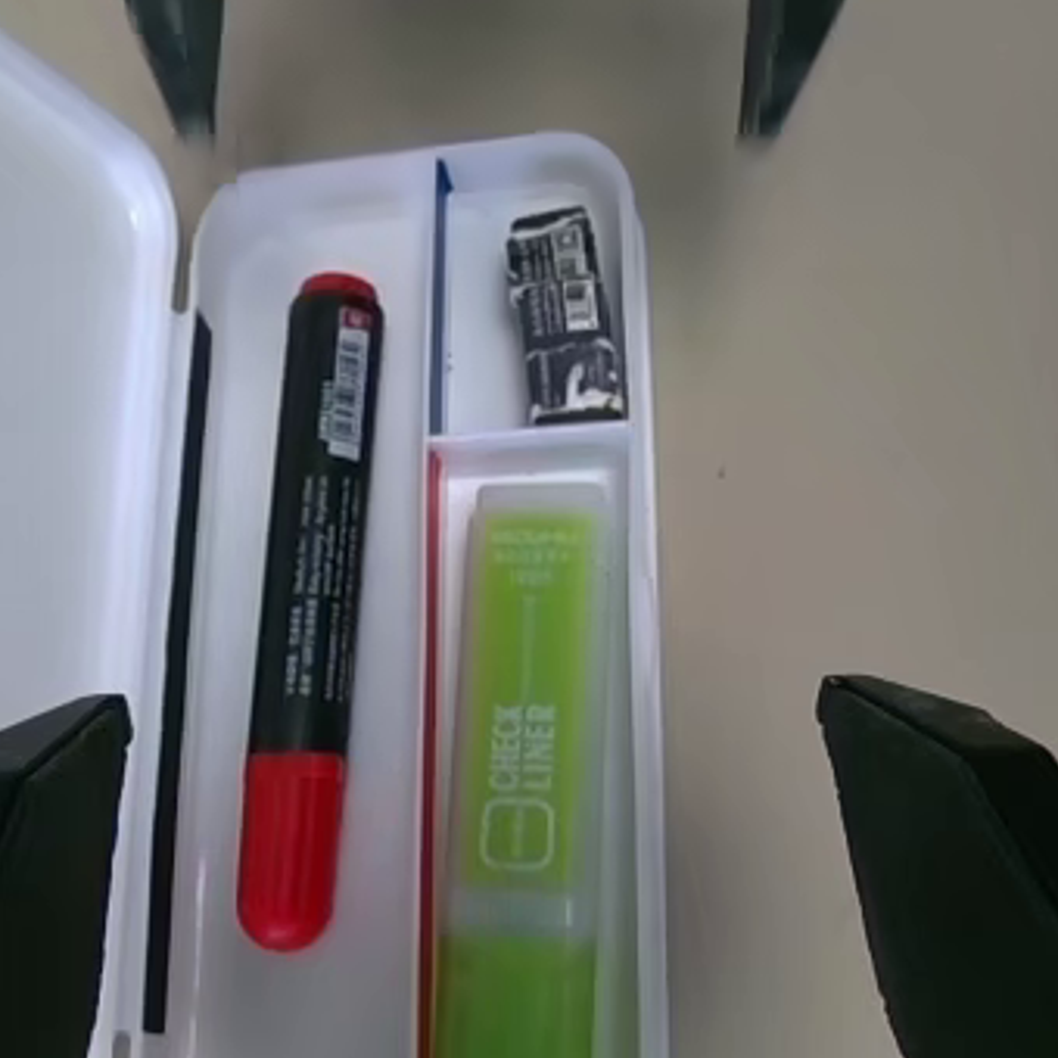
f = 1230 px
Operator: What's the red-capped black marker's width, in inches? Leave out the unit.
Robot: 0.7
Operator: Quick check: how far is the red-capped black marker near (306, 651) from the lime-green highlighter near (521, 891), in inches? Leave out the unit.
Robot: 2.2
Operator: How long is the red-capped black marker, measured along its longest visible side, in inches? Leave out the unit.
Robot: 4.9
